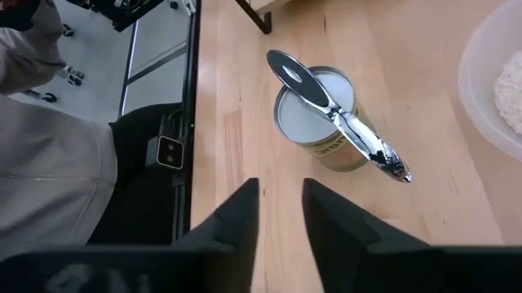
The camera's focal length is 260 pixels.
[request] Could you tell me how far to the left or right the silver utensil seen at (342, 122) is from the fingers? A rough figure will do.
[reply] right: 4cm
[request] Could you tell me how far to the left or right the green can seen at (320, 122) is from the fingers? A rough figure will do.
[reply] right: 3cm
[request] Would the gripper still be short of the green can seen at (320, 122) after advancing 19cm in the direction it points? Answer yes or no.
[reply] no
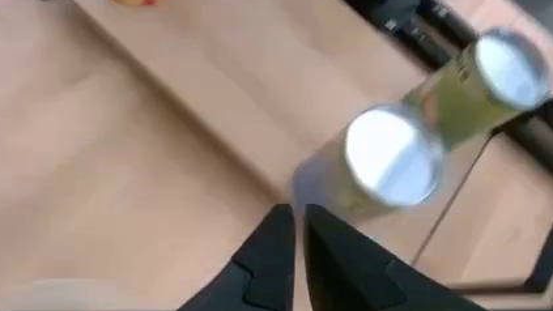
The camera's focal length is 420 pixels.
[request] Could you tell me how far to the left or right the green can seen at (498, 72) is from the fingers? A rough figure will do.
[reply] right: 16cm
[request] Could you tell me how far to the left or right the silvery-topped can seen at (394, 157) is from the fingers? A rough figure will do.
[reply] right: 7cm
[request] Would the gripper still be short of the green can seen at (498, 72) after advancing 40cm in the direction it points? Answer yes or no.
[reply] no
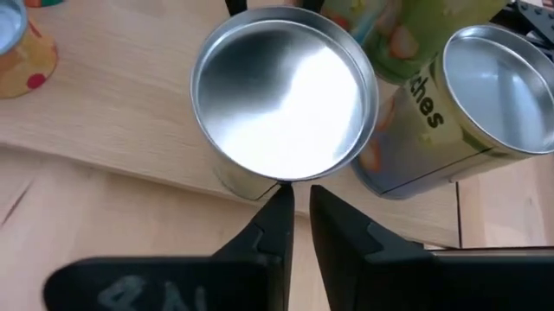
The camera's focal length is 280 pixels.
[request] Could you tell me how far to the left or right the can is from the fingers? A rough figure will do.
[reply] left: 1cm
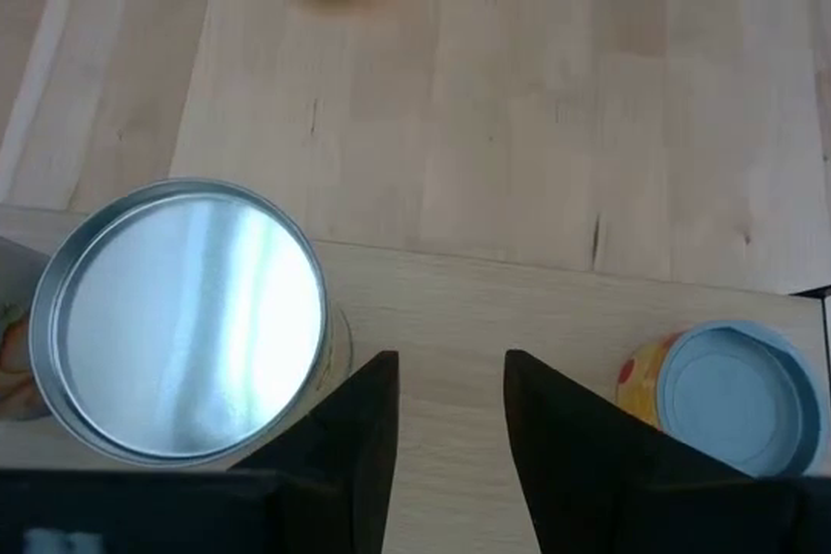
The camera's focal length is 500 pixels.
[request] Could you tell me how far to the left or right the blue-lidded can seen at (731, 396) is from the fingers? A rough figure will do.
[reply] right: 12cm
